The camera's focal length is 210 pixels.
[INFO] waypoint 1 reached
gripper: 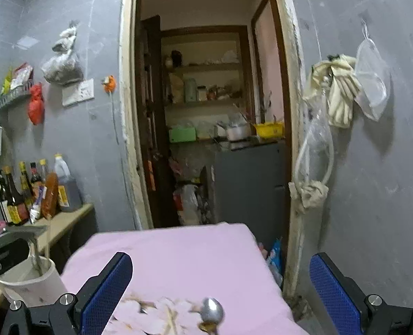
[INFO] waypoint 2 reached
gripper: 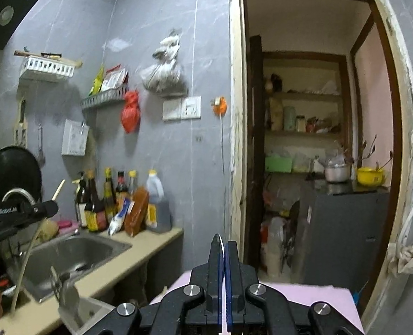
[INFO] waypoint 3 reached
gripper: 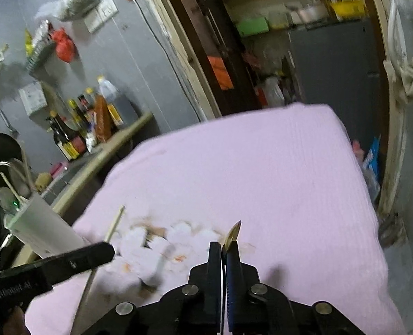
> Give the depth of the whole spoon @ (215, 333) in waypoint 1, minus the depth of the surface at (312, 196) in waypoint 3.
0.04 metres
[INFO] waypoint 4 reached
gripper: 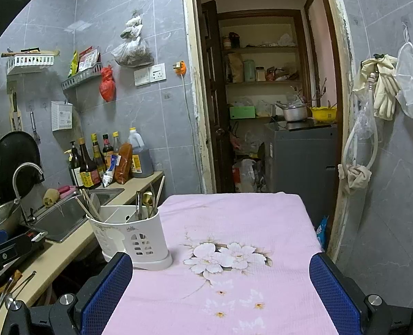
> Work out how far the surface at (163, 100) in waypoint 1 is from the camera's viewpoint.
1.91 metres
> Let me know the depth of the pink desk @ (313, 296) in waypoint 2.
0.39 metres
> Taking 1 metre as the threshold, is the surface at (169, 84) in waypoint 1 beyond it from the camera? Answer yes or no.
yes
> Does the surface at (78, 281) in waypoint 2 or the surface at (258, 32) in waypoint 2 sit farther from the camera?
the surface at (258, 32) in waypoint 2
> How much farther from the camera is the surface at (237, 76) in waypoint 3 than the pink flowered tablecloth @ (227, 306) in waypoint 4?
1.06 metres
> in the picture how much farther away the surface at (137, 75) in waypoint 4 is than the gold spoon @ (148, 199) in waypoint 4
0.55 metres
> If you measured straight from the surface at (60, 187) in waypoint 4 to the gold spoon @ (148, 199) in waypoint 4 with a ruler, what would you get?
0.89 metres
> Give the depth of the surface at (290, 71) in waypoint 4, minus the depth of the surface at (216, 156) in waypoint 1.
0.72 metres
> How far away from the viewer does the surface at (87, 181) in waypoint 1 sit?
0.83 metres
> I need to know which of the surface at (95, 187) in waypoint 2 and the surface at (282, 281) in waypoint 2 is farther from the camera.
the surface at (282, 281) in waypoint 2
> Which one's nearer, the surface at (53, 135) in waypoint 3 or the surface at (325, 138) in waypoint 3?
the surface at (325, 138) in waypoint 3
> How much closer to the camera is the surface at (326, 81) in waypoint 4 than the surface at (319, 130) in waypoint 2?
0.34 metres
